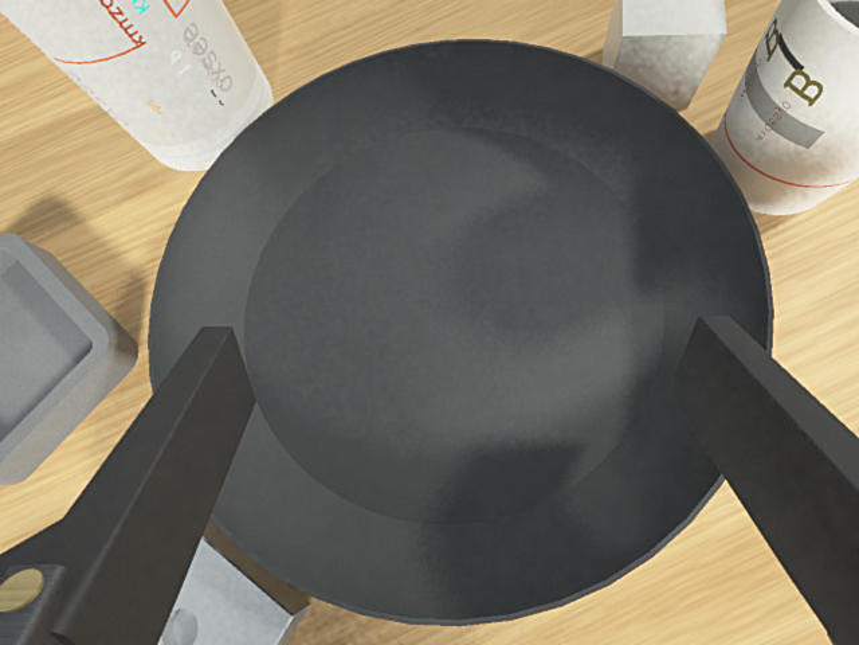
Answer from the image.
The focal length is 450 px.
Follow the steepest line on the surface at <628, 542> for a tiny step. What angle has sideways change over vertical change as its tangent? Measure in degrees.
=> 31°
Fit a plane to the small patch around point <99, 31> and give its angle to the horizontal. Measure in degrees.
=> 90°
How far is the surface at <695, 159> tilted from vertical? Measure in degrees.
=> 26°
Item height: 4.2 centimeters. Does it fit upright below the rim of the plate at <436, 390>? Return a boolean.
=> false
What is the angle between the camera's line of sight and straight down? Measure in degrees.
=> 20°
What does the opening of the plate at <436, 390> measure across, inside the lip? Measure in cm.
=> 17.4 centimeters
